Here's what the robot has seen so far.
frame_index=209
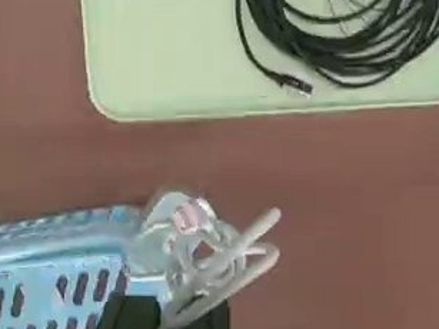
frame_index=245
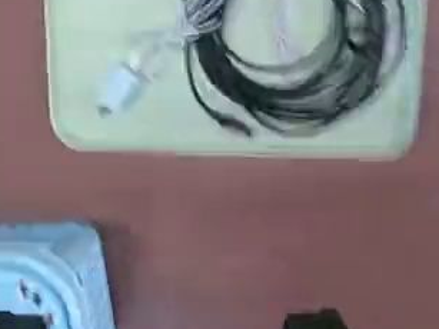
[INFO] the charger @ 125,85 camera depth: 58.0cm.
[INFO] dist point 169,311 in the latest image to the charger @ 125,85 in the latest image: 26.3cm.
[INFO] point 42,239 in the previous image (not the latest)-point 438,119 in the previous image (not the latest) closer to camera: Point 42,239 in the previous image (not the latest).
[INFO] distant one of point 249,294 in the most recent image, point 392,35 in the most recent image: Point 249,294 in the most recent image.
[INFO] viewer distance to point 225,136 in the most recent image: 58.5cm.
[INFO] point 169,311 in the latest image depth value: 64.0cm.
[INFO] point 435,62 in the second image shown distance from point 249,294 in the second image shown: 31.6cm.
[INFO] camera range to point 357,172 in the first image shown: 57.6cm.
